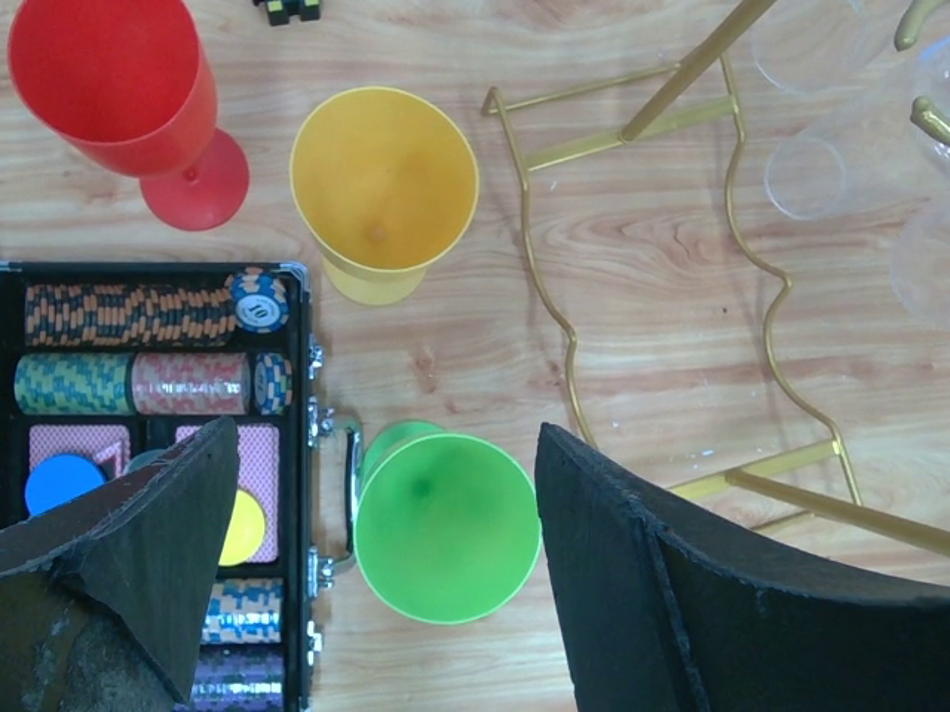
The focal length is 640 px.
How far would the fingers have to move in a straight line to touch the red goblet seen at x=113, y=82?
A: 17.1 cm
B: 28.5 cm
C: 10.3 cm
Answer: B
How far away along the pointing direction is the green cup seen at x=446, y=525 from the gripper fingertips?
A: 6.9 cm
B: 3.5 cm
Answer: A
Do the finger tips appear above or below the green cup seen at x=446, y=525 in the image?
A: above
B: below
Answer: A
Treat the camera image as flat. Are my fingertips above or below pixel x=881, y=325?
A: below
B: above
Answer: A
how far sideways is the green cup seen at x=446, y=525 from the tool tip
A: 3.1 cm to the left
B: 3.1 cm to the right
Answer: B
